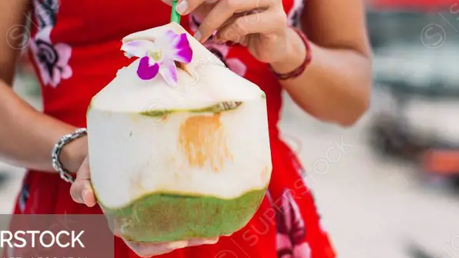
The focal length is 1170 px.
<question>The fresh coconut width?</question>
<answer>13.1 cm</answer>
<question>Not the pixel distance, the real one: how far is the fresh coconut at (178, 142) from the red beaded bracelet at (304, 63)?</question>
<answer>15.5 cm</answer>
